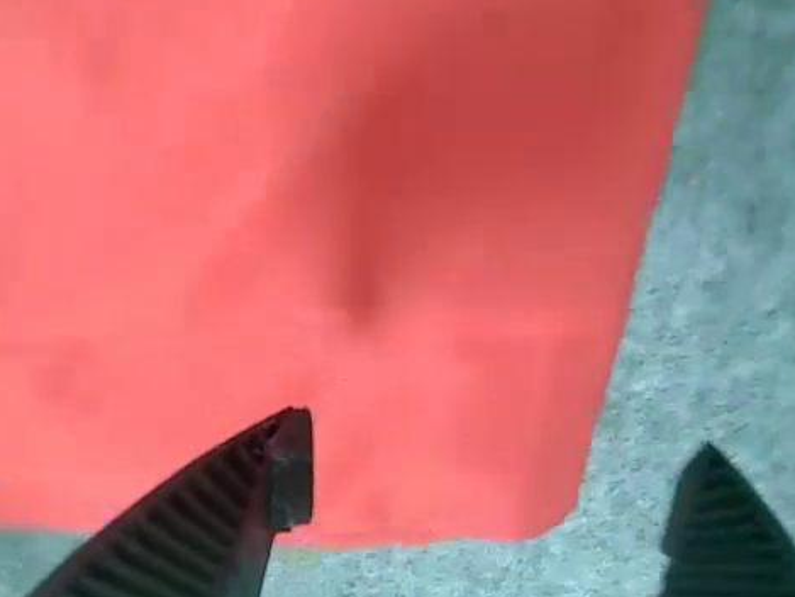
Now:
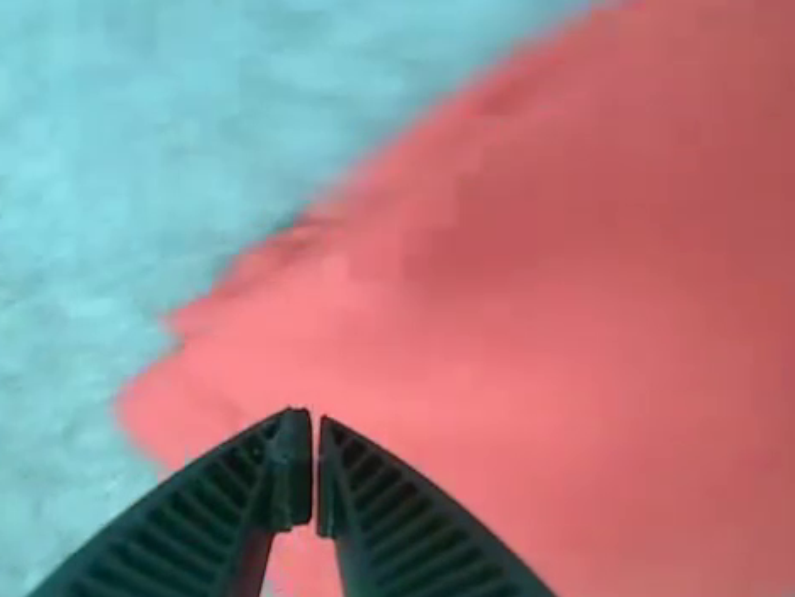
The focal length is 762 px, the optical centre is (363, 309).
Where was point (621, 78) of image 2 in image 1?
out of view
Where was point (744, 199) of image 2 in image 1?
out of view
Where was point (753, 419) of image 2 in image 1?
out of view
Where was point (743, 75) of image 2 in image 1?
out of view
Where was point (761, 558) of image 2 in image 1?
out of view
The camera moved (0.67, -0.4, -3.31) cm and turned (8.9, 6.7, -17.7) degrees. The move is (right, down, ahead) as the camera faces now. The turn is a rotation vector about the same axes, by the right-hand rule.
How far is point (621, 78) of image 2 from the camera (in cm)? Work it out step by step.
Same point in image 1: out of view, so can't triangulate
Depth ≈ 16.1 cm
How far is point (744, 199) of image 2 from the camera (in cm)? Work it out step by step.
Same point in image 1: out of view, so can't triangulate
Depth ≈ 17.0 cm
